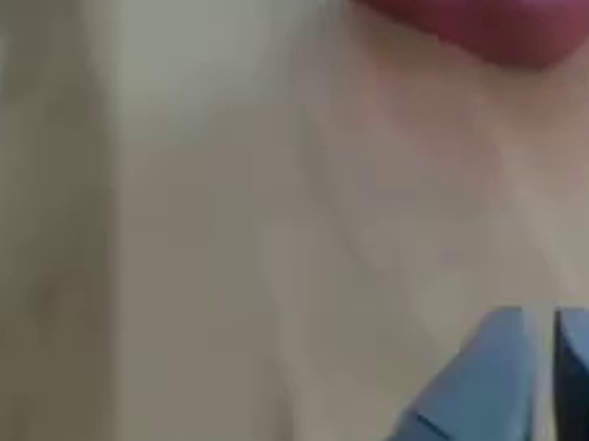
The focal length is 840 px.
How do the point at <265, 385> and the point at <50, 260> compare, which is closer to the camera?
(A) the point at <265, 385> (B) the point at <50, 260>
(A)
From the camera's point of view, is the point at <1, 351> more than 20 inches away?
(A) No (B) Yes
(A)
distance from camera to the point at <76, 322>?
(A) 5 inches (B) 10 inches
(B)
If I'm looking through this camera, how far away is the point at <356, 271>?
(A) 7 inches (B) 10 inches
(B)
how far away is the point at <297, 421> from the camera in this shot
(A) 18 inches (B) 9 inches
(B)
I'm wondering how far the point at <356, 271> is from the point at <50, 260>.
4 inches
